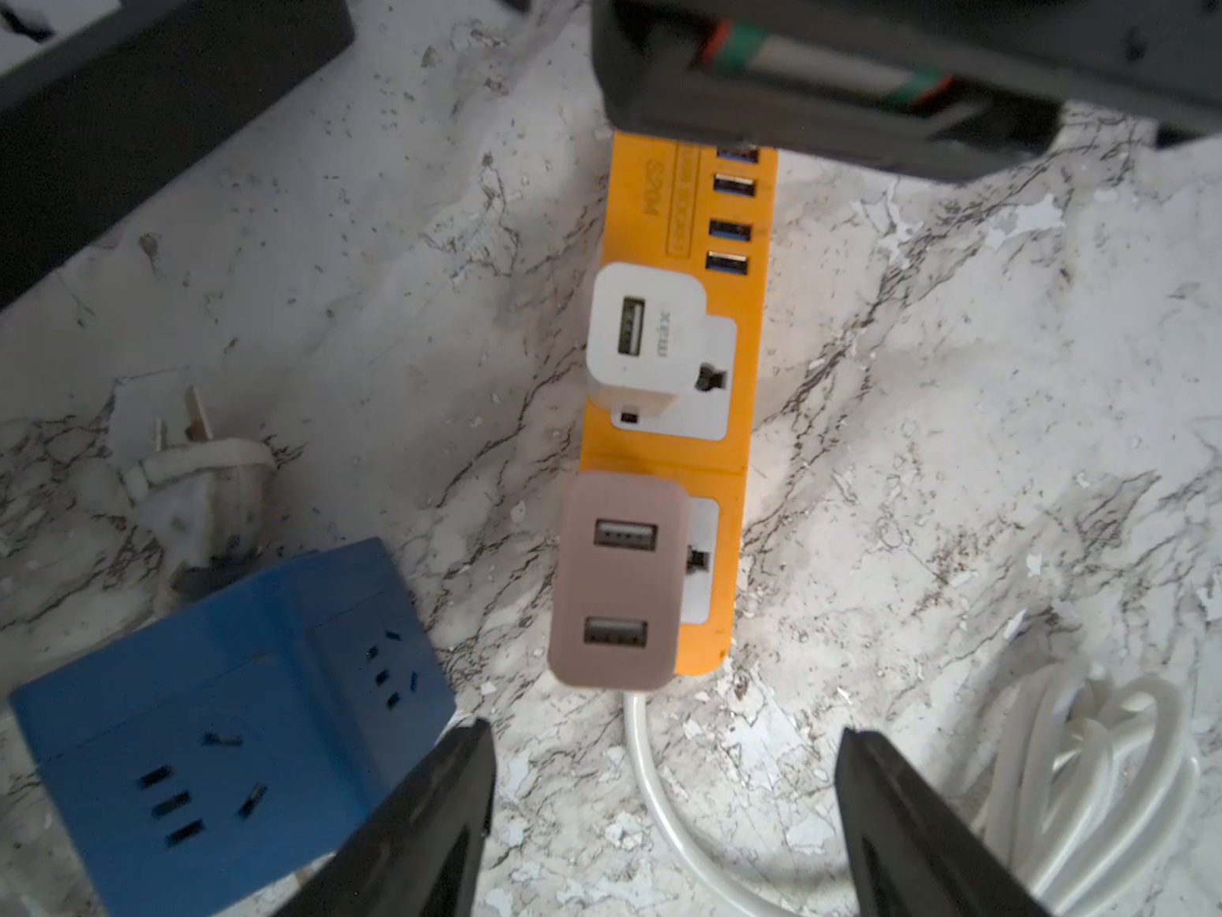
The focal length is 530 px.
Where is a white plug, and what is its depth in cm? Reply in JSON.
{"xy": [647, 336], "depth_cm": 11.9}
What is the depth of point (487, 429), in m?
0.179
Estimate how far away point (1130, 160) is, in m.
0.206
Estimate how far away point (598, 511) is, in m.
0.108
